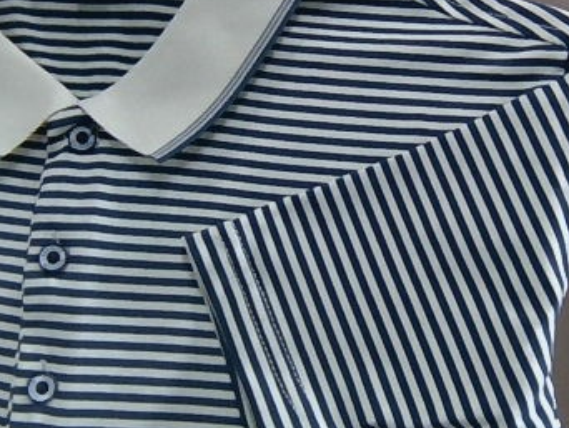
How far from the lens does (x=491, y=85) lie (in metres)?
0.299

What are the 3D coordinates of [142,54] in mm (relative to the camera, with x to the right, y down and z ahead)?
(-59, -67, 330)

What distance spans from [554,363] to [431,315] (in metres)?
0.049

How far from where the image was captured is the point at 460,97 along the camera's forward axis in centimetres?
30.1

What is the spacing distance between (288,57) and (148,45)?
0.196ft

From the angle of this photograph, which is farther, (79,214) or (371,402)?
(79,214)

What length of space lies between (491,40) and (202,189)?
12.9 cm

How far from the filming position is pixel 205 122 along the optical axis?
0.310 metres

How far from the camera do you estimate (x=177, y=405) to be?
0.964ft

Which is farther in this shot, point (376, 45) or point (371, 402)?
point (376, 45)

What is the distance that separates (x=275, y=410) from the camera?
279 millimetres

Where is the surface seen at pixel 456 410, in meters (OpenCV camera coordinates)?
(0.060, 0.069, 0.265)

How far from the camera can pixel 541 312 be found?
26.7 cm

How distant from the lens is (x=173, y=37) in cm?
32.2

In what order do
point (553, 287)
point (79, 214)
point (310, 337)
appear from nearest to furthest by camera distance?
point (553, 287)
point (310, 337)
point (79, 214)

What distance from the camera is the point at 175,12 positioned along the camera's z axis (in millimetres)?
328

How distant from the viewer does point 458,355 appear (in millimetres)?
274

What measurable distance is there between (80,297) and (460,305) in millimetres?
145

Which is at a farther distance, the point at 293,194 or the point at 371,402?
the point at 293,194

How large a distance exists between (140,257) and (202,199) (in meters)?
0.033

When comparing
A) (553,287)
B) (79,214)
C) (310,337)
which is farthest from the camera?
(79,214)

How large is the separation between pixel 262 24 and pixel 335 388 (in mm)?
148

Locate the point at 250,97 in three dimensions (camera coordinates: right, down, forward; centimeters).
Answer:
(-1.4, -4.7, 31.6)
